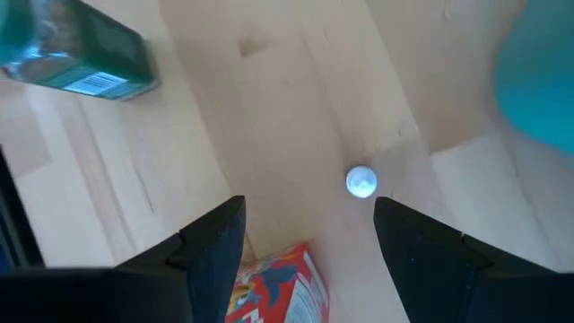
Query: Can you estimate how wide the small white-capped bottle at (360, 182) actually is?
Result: 1.8 cm.
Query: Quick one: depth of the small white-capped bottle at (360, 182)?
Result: 16.8 cm.
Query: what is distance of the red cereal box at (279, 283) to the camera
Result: 15.5 cm.
